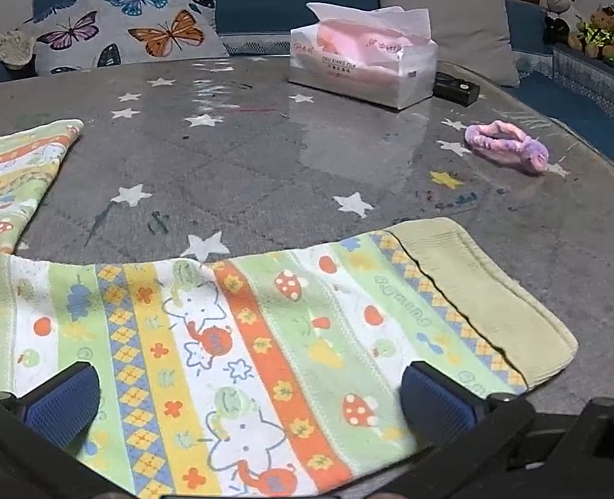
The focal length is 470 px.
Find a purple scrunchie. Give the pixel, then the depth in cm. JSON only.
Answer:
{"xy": [507, 141], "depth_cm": 31.2}

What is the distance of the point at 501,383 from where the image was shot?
0.15m

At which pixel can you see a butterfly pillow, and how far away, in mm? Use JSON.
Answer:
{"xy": [130, 22], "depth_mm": 1308}

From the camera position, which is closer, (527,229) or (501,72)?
(527,229)

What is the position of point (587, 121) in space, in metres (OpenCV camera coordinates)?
(1.035, -0.462, 1.430)

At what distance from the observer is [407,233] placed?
0.22 m

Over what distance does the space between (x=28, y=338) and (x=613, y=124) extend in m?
1.88

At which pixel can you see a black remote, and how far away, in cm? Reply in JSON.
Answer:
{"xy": [454, 88], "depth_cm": 43.2}

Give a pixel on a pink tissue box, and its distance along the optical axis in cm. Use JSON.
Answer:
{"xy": [360, 56], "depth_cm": 38.4}

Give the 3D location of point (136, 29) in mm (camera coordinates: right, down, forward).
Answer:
(-532, -715, 1308)

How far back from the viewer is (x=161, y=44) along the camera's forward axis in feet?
4.37

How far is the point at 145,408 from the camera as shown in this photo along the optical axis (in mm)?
140

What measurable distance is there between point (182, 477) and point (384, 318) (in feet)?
0.32

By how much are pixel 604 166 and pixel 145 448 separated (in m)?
0.41

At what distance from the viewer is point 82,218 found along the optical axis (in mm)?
231

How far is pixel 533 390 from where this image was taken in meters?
0.16

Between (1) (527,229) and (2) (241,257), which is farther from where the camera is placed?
(1) (527,229)

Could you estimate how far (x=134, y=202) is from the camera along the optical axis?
24.7 centimetres

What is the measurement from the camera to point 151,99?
38.7 cm

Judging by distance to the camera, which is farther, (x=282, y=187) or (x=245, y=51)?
(x=245, y=51)

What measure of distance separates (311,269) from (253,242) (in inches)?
1.53
